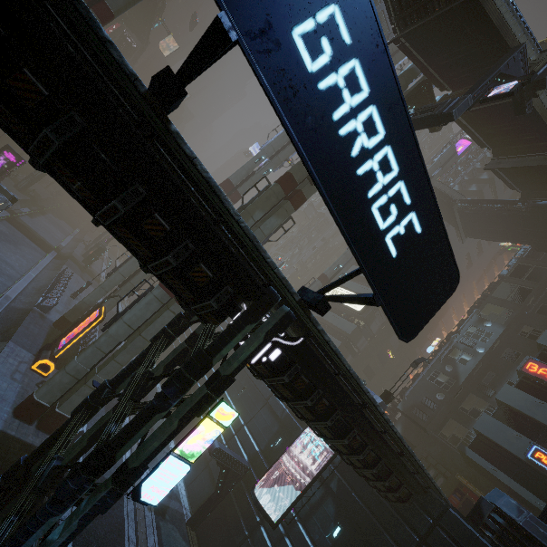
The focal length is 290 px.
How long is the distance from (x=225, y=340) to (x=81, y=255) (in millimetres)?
50126

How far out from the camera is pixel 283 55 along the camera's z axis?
354 cm

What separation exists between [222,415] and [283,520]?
12309 mm

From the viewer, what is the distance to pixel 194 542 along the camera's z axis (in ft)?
56.3

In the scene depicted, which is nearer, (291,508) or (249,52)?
(249,52)

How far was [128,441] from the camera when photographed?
6658 mm

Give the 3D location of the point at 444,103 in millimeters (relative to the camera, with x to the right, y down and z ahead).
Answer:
(8647, -8614, 14983)

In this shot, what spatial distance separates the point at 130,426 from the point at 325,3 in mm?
8529

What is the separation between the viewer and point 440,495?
46.2 ft

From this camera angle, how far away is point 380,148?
15.1 ft

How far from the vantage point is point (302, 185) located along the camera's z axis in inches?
732

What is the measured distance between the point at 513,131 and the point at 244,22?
26.5m

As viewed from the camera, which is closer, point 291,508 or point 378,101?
point 378,101

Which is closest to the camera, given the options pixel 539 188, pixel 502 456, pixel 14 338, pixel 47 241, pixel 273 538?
pixel 273 538

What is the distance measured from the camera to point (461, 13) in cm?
1514

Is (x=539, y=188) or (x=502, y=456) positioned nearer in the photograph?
(x=502, y=456)

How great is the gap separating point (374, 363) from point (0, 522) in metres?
40.8

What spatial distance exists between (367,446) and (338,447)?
1037mm

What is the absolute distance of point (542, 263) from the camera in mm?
30392

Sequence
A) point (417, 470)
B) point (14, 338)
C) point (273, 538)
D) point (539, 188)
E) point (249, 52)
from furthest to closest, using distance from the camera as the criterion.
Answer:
point (539, 188)
point (14, 338)
point (273, 538)
point (417, 470)
point (249, 52)

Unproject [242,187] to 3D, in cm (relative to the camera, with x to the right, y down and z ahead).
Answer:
(-299, -815, 2735)

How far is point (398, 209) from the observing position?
201 inches

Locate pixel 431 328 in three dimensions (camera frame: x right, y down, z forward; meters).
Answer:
(24.90, 8.69, 46.31)
